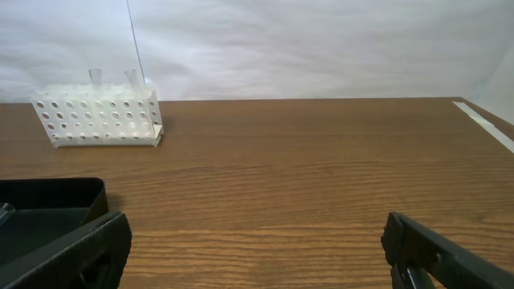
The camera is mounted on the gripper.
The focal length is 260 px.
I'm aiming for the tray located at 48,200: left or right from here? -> left
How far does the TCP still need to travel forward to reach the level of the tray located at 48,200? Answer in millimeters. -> 145 mm
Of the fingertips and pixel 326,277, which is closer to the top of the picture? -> the fingertips
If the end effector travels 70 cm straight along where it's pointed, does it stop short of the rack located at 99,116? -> no
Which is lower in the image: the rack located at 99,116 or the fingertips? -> the fingertips
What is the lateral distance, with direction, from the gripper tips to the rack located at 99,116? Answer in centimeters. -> left: 27.6 cm
